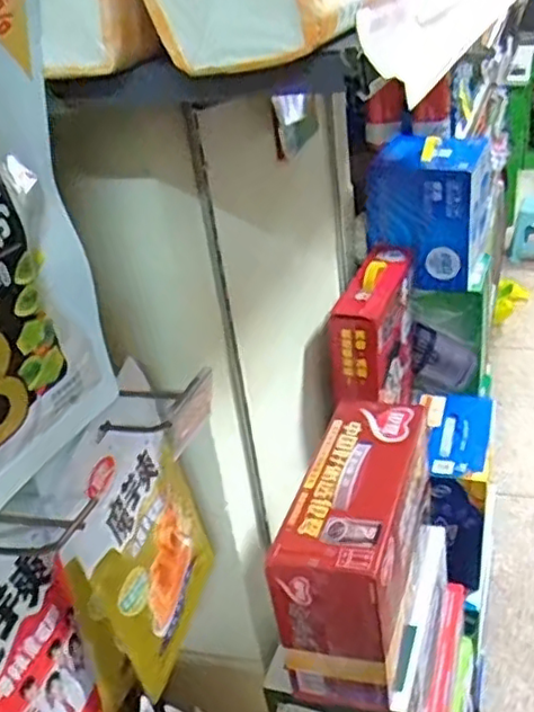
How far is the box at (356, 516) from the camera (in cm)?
77.5
